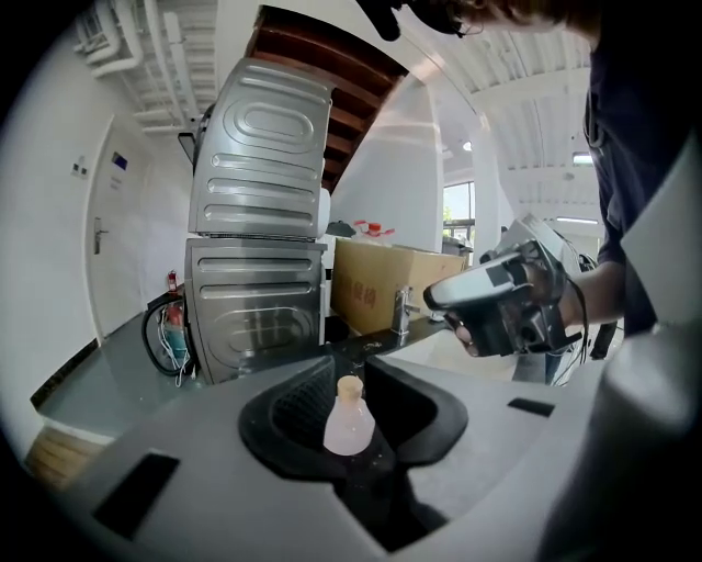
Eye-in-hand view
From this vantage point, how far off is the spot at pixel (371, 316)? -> Its depth is about 0.75 m.
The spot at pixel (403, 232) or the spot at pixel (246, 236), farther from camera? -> The spot at pixel (403, 232).
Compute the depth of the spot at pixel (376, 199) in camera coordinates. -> Roughly 1.46 m.
